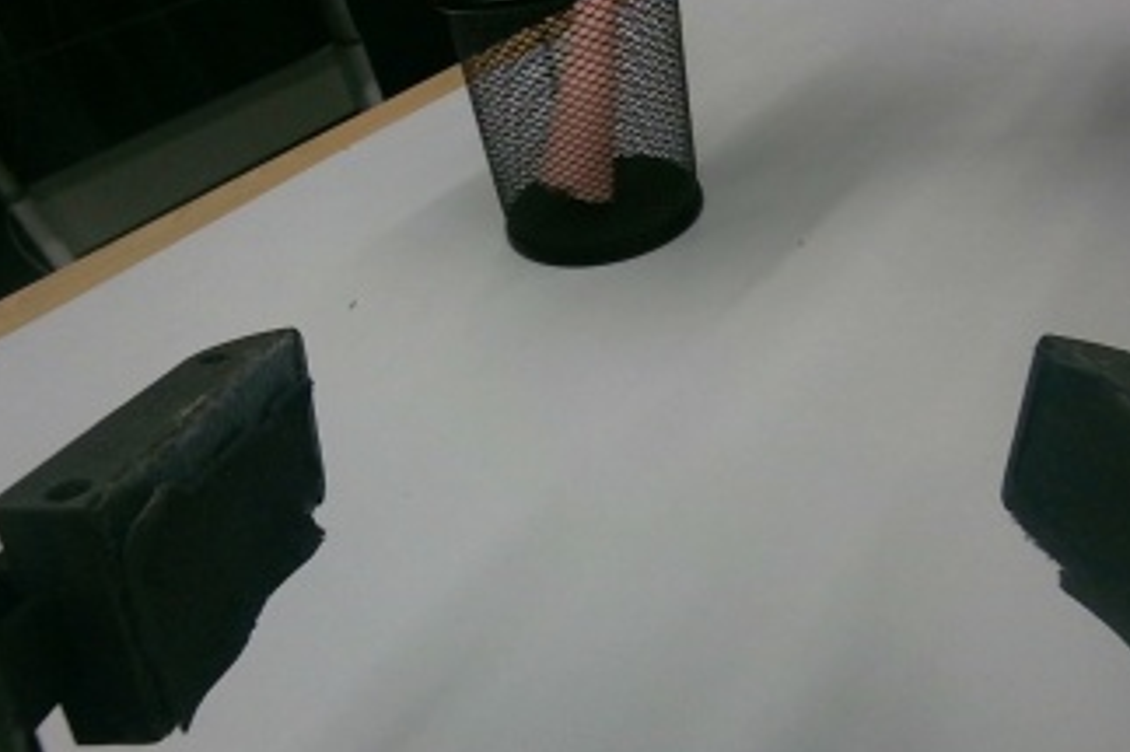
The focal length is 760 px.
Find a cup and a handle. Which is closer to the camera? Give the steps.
Cup: at (648, 201), depth ≈ 28.4 cm
Handle: at (585, 110), depth ≈ 25.8 cm
Comparison: 25.8 < 28.4
Closer to the camera: handle
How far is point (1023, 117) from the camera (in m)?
0.330
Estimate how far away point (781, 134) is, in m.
0.356
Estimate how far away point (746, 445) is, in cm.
20.8
